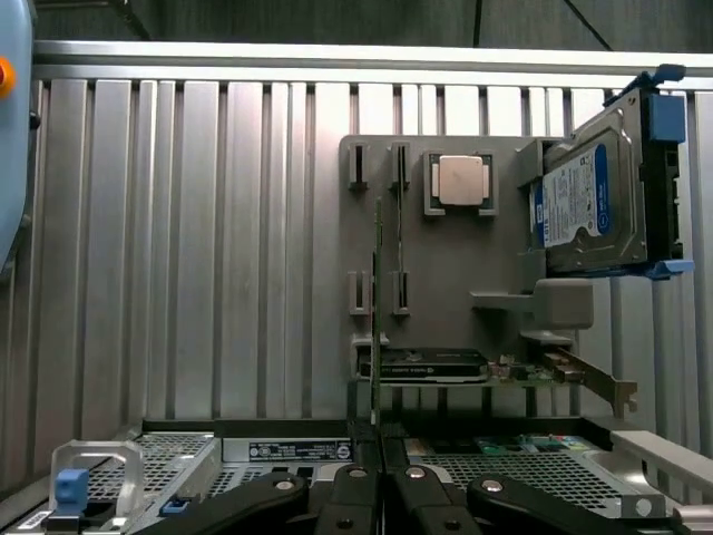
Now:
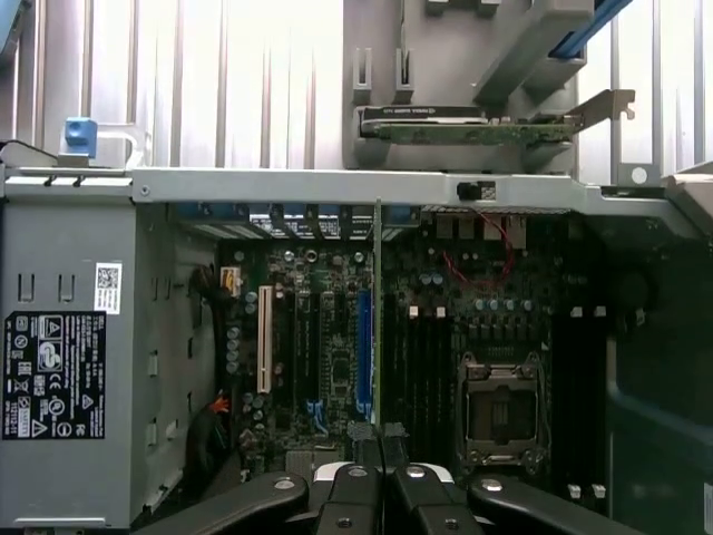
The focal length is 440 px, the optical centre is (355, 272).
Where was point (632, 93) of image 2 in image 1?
[633, 385]
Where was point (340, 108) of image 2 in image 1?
[337, 321]
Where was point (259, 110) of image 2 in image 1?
[255, 324]
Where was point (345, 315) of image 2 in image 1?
out of view
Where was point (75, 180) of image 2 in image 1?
out of view
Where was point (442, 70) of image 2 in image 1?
[440, 281]
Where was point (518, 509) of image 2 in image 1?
on the gripper
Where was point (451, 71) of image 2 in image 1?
[450, 282]
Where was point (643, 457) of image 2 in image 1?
out of view
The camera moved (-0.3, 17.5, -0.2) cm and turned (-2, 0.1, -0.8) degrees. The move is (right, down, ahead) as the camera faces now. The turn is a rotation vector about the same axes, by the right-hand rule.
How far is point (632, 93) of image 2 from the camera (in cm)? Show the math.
In image 1: (633, 385)
Lens distortion: small
Corrected for the turn = (633, 385) rotated by (2, -0.1, 0.8) degrees = (628, 372)
Parallax in y = 372 - 93 = 279 px
Pixels from centre = 372 - 272 = 100 px
Depth = (focal length * move down - pixels from centre * move ahead) / parallax = (440 * 17.5 - 100 * (-0.2)) / 279 = (7700 - (-20)) / 279 = 7720 / 279 = 27.7 cm
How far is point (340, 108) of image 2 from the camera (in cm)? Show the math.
In image 1: (337, 321)
Lens distortion: small
Corrected for the turn = (337, 321) rotated by (2, -0.1, 0.8) degrees = (336, 305)
Parallax in y = 305 - 108 = 197 px
Pixels from centre = 305 - 272 = 33 px
Depth = (focal length * move down - pixels from centre * move ahead) / parallax = (440 * 17.5 - 33 * (-0.2)) / 197 = (7700 - (-6.6)) / 197 = 7706.6 / 197 = 39.1 cm
